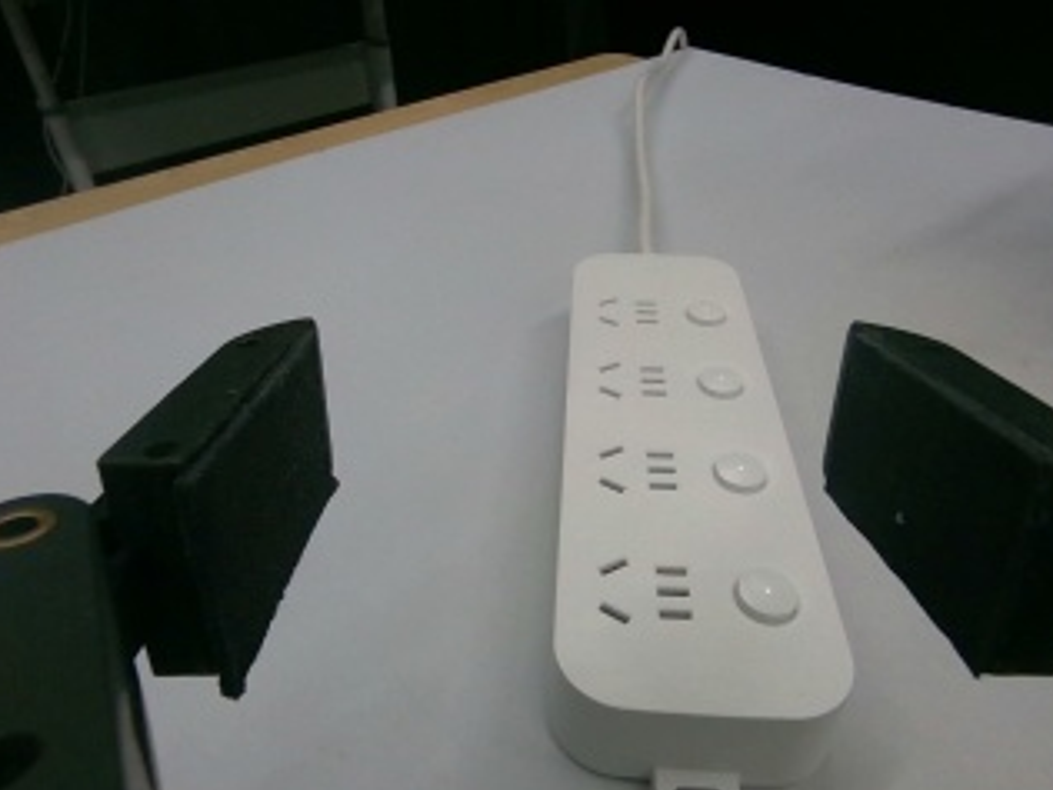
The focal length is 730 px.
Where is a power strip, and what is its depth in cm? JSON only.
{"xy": [704, 675], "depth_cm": 16.1}
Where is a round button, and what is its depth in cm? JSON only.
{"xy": [768, 598], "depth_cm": 17.5}
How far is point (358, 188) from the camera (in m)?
0.453
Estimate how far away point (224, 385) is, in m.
0.088
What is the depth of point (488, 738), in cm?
18.0
